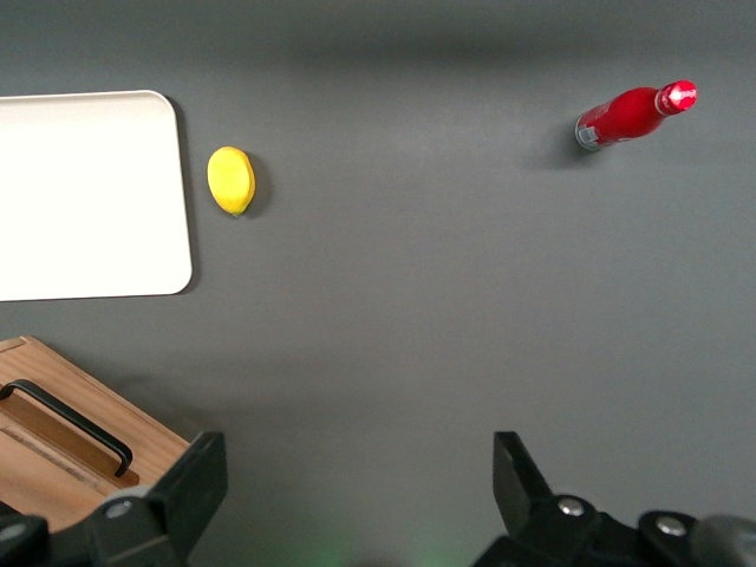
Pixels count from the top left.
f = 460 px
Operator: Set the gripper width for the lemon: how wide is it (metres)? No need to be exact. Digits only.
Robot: 0.06
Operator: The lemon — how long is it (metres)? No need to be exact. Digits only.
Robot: 0.08
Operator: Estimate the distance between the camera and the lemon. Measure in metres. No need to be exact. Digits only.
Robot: 0.57
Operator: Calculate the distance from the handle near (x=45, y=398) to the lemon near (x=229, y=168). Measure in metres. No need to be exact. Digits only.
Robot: 0.35
